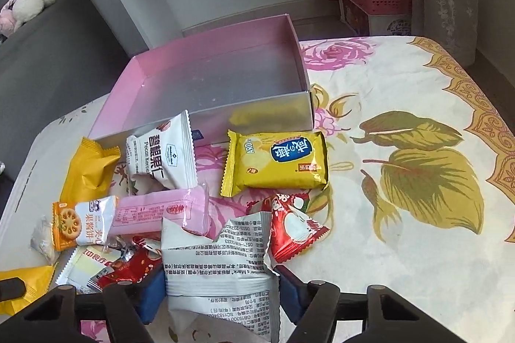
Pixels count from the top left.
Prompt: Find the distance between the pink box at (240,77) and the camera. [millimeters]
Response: ~324mm

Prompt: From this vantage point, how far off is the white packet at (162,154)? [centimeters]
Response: ~22.7cm

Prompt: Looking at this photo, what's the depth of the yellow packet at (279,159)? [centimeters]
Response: ~21.6cm

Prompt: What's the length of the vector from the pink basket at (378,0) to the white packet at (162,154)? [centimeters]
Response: ~83.2cm

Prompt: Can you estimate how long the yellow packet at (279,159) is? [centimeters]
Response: ~8.5cm

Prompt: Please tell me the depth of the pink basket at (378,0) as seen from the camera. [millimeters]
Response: ~548mm

